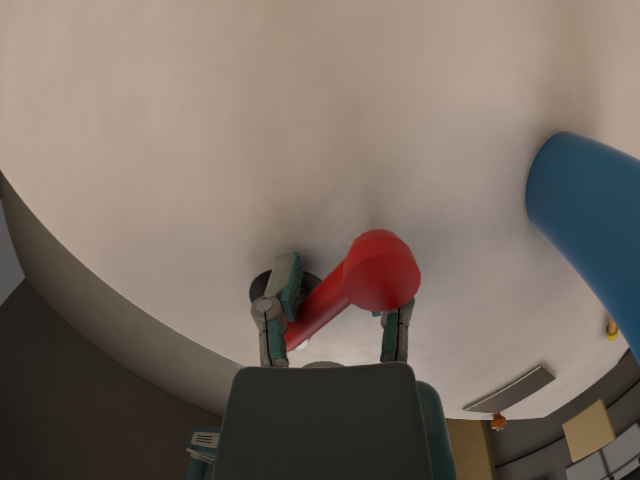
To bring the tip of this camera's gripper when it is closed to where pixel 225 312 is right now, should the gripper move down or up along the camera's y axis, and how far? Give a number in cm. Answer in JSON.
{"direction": "down", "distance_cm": 3.7}

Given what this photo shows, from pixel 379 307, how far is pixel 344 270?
19 mm

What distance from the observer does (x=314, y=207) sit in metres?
0.117

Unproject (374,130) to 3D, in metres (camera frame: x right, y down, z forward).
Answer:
(0.023, -0.047, 0.095)

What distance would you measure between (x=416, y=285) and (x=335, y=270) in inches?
1.33

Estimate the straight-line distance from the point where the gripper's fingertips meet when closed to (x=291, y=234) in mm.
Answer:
29

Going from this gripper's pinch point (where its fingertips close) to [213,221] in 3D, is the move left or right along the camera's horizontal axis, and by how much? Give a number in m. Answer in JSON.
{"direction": "left", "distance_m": 0.064}

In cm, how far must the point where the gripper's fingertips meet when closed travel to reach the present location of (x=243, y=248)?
5.2

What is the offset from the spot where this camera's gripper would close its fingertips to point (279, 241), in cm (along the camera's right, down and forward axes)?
(-2.7, -1.6, 1.0)

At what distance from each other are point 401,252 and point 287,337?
2.93 inches

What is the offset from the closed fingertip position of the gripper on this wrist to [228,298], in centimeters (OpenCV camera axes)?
(-6.9, 2.4, 3.9)

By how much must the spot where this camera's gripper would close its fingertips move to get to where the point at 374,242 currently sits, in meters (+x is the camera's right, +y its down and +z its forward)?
(0.012, -0.016, -0.042)

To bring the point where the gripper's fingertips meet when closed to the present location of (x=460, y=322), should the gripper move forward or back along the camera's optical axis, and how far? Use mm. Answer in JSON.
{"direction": "forward", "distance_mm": 38}

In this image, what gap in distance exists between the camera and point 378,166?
0.104m

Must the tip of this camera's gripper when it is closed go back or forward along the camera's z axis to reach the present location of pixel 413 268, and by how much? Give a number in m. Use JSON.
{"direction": "back", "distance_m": 0.046}

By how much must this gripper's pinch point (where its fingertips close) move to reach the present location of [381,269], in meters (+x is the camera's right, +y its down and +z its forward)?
(0.013, -0.007, -0.045)

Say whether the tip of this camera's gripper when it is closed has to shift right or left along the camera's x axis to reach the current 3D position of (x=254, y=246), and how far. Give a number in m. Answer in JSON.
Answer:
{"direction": "left", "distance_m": 0.042}

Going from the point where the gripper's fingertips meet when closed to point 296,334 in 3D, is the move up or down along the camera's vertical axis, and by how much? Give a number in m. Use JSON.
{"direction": "down", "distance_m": 0.029}

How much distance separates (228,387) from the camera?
205.5 centimetres

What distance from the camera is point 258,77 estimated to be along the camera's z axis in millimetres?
85
